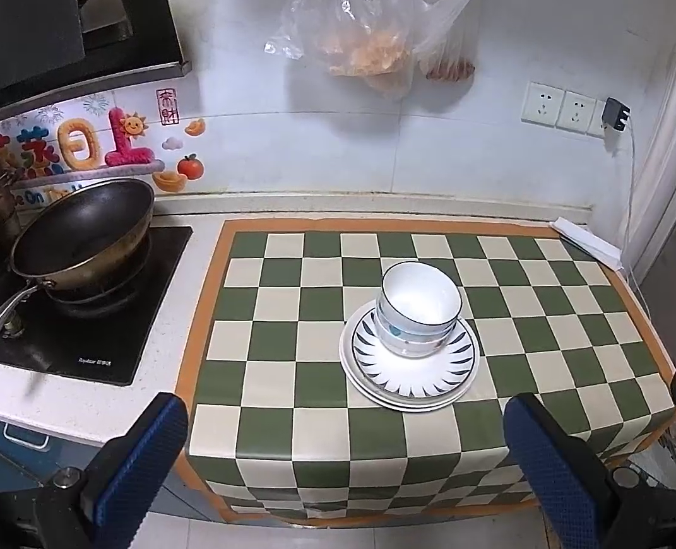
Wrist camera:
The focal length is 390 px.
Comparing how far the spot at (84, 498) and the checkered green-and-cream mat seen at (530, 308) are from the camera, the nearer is the spot at (84, 498).
